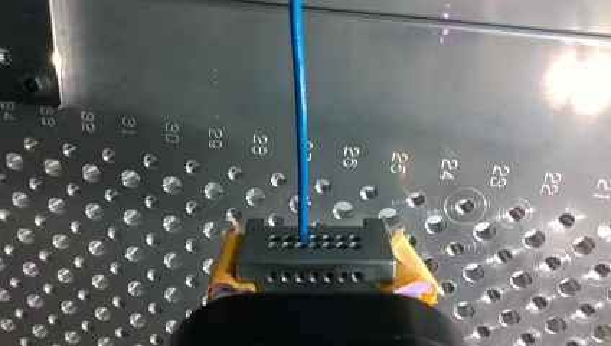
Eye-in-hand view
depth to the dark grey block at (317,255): 0.11 metres
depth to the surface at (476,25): 0.16 metres
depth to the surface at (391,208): 0.19 metres
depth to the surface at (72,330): 0.24 metres
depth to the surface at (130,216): 0.21 metres
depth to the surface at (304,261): 0.11 metres
